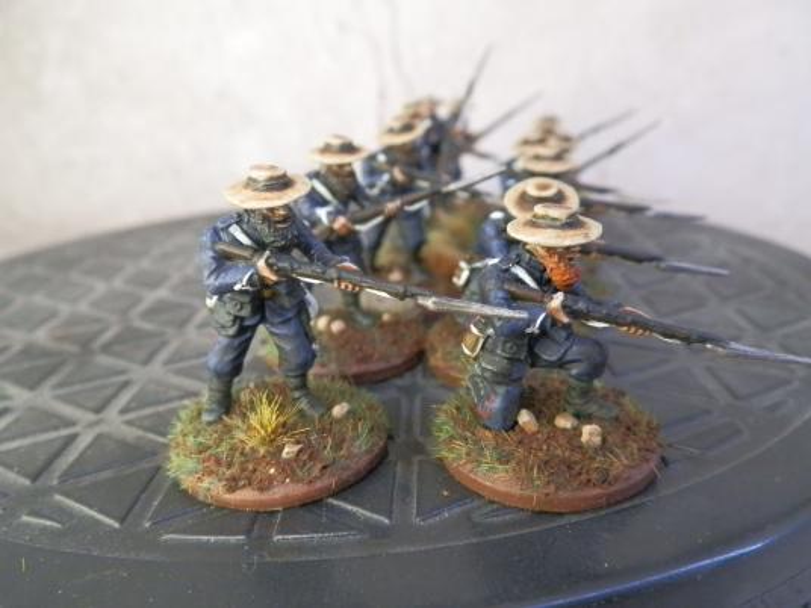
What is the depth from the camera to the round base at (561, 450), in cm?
7.6
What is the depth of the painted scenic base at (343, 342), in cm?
10.5
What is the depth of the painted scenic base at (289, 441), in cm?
7.9
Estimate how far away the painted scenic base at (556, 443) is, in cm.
7.6
